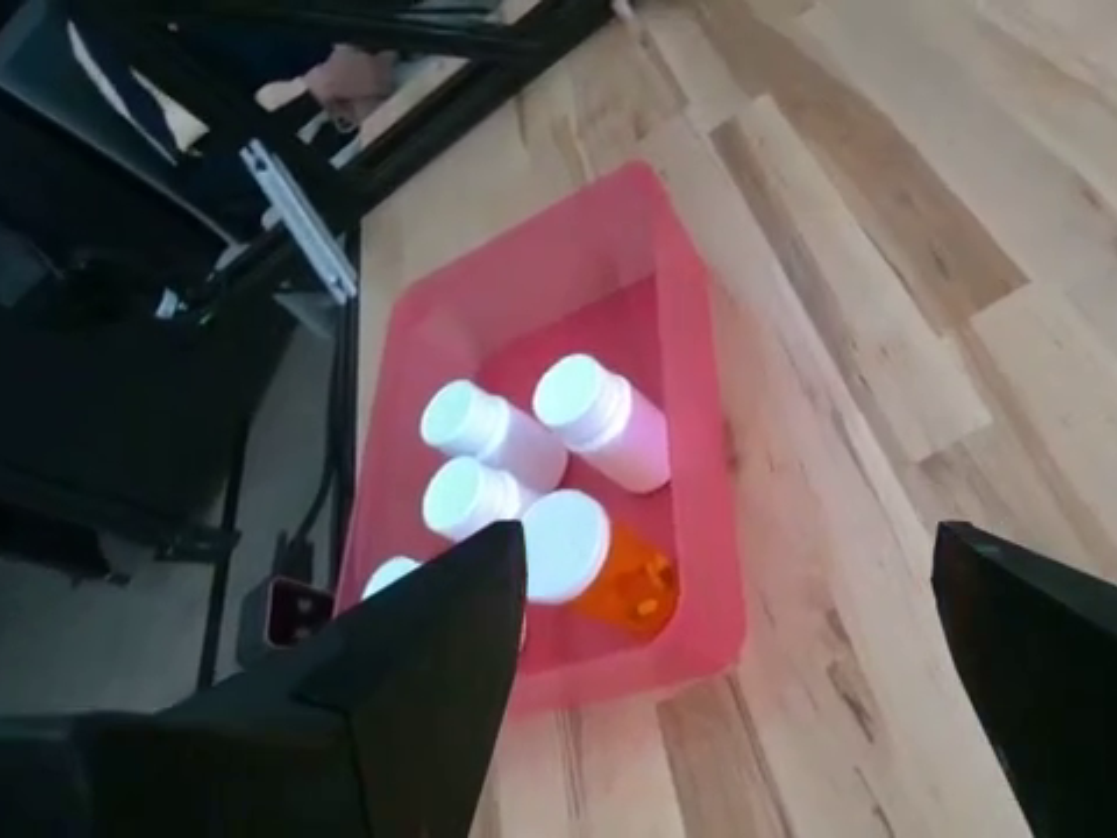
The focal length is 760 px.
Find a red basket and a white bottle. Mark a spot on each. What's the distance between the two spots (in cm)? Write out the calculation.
Red basket: pixel (587, 282), depth: about 45.1 cm
White bottle: pixel (596, 410), depth: about 32.2 cm
Difference in the image plane: about 8.0 cm
Depth difference = 45.1 - 32.2 = 12.9 cm
Straight-line distance = sqrt(difference in the image plane^2 + depth difference^2) = sqrt(8.0^2 + 12.9^2) = 15.2 cm
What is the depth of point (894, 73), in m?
0.418
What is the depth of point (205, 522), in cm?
240.6
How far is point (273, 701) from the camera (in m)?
0.059
